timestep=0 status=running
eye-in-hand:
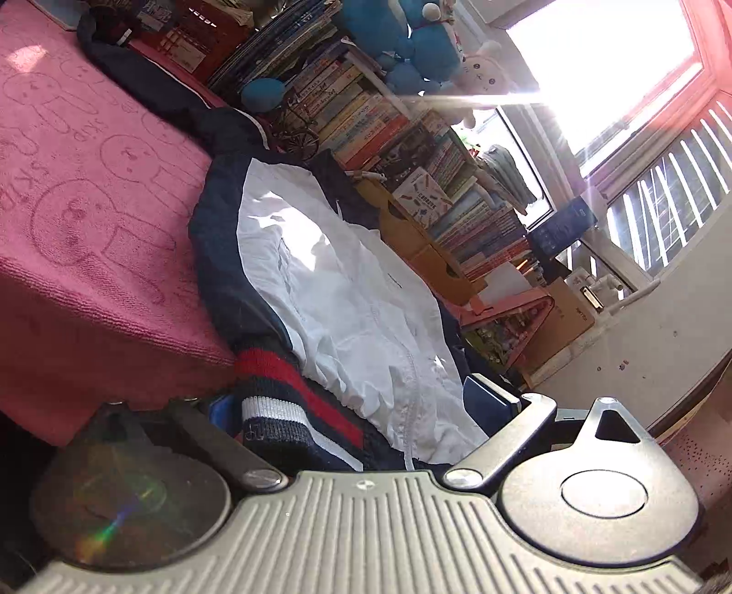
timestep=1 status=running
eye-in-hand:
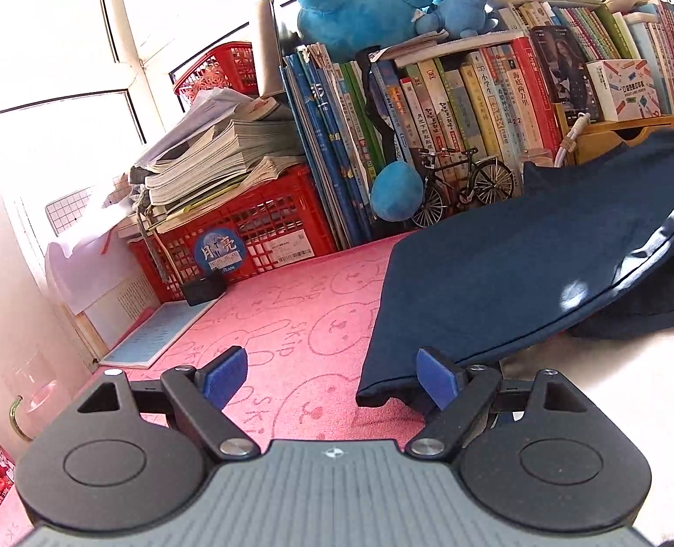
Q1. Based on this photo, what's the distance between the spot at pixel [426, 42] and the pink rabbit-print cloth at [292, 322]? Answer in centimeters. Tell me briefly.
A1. About 41cm.

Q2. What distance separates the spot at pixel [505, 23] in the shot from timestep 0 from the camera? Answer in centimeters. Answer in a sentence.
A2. The camera is 63cm from the spot at pixel [505, 23] in the shot from timestep 0.

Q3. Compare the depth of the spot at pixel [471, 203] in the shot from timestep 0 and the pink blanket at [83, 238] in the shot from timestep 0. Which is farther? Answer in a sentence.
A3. The spot at pixel [471, 203] in the shot from timestep 0, it's more distant.

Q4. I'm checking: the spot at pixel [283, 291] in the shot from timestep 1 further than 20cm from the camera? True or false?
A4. true

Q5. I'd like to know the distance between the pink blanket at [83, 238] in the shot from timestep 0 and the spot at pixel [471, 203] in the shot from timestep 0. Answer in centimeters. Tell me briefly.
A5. Straight line: 82cm.

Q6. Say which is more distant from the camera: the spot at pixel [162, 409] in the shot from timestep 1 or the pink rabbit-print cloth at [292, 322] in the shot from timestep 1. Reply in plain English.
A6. The pink rabbit-print cloth at [292, 322] in the shot from timestep 1.

